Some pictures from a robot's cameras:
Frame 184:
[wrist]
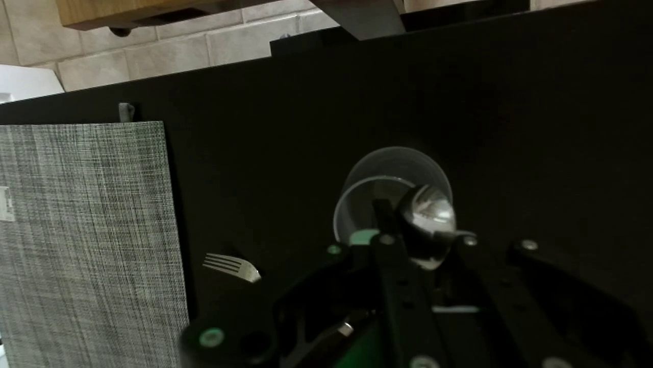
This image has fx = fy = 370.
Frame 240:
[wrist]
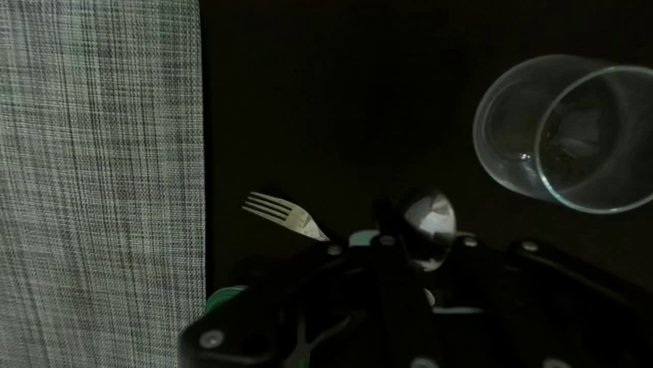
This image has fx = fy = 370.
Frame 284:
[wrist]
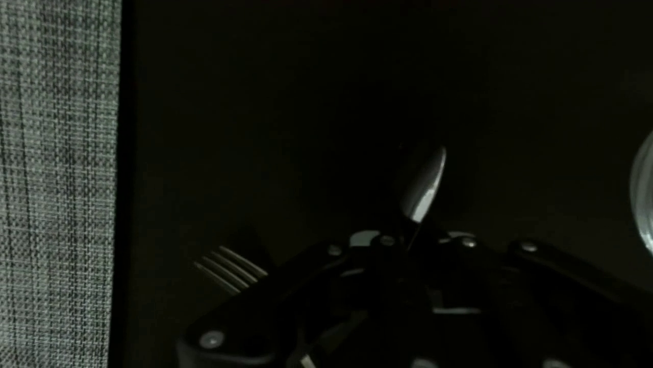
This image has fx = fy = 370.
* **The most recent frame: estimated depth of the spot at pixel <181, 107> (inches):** 6.6
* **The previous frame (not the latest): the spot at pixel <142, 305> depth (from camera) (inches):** 13.6
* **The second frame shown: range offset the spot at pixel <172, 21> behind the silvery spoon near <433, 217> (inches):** 5.2
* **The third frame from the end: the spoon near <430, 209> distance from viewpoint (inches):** 5.8
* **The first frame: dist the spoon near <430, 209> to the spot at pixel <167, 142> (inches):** 13.5
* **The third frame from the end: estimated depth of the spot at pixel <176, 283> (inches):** 17.2
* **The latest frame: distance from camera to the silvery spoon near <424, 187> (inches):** 6.0
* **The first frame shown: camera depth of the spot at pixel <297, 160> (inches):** 14.6
